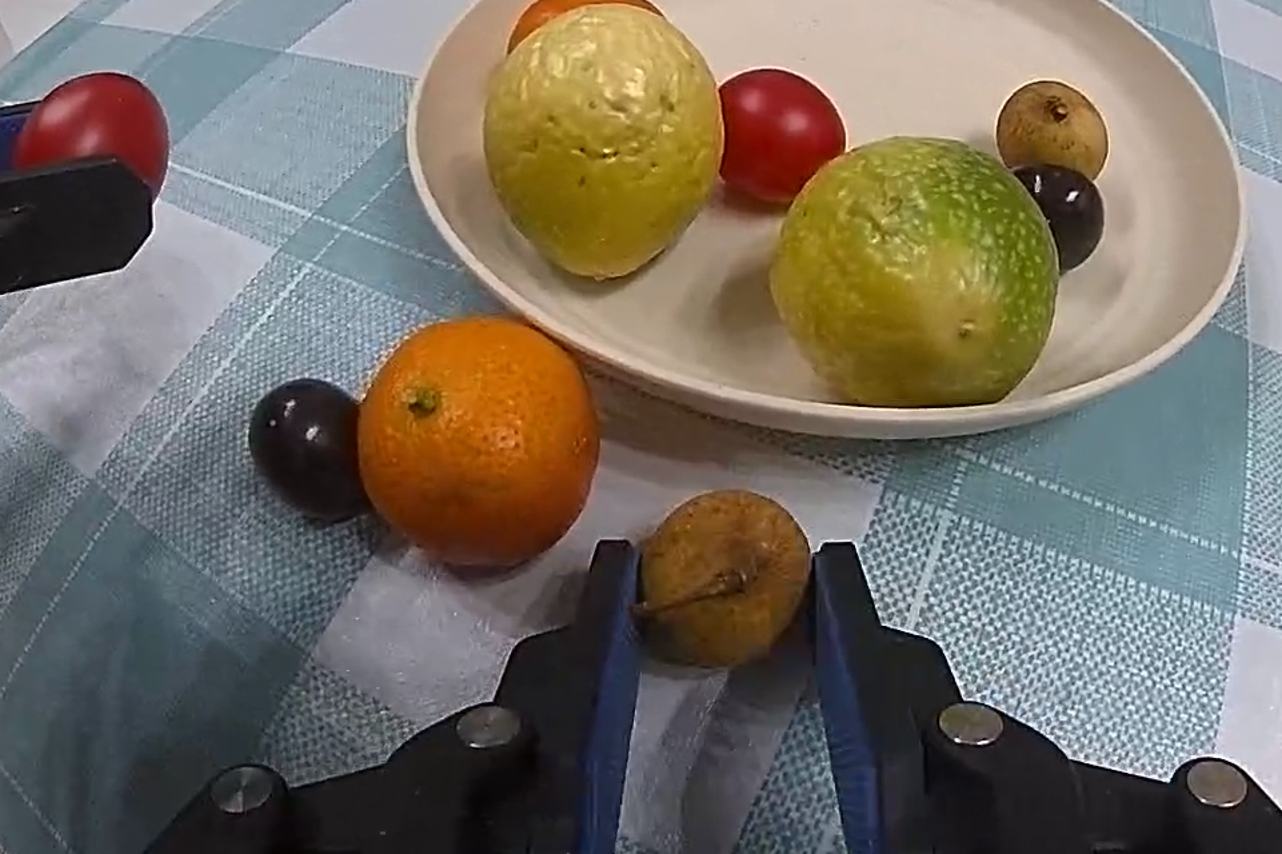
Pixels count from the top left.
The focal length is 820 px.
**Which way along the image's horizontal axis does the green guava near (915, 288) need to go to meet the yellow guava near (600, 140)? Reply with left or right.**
left

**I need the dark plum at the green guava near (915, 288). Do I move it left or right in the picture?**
right

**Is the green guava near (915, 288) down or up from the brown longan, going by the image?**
up

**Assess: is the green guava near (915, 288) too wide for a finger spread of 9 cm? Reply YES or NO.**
NO

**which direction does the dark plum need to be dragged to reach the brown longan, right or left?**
right

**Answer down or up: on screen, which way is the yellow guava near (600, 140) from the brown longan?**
up

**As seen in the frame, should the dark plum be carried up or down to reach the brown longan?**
down

